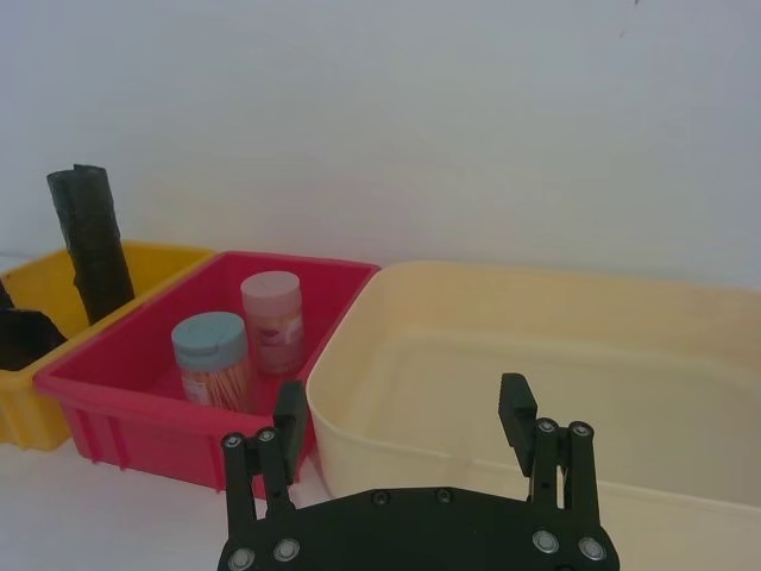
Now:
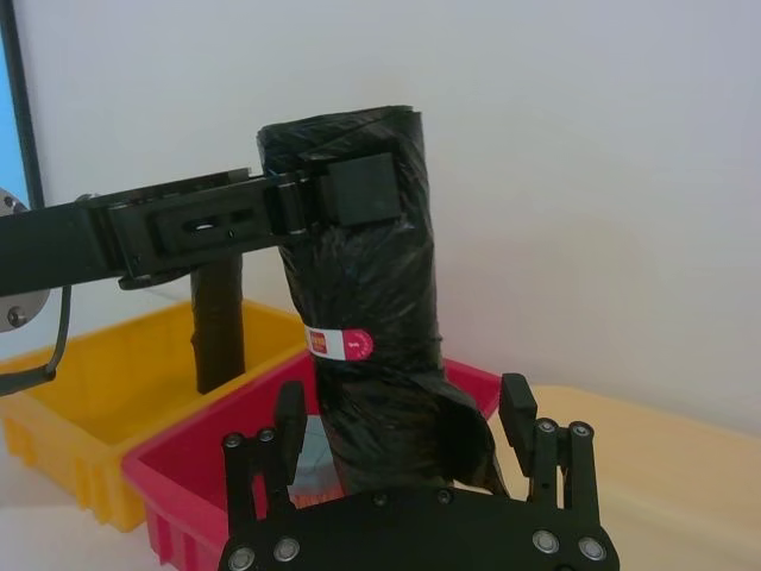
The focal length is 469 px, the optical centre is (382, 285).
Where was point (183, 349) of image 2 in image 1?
[63, 294]
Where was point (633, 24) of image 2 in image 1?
out of view
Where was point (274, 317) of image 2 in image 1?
[154, 250]
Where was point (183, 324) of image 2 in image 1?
[59, 272]
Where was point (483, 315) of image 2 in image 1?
[350, 214]
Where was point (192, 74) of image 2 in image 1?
out of view
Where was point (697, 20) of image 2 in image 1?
out of view
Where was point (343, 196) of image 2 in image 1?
moved
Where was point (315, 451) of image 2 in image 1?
[215, 335]
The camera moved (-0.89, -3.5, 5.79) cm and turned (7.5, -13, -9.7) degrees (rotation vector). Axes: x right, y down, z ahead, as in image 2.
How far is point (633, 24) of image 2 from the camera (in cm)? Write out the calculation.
Same point in image 1: out of view, so can't triangulate
Depth ≈ 35.0 cm
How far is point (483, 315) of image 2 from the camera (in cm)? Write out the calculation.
Same point in image 1: (350, 214)
Lens distortion: small
Without the rotation = (350, 214) rotated by (-7.5, 13, 9.7) degrees = (464, 280)
Disparity in y = 280 - 315 = -35 px
Pixels from centre = 280 - 285 = -5 px
Depth = (focal length · move down - pixels from centre · move ahead) / disparity = (469 · (-3.5) - (-5) · 5.79) / (-35) = (-1641.5 - (-28.95)) / (-35) = -1612.55 / (-35) = 46.1 cm
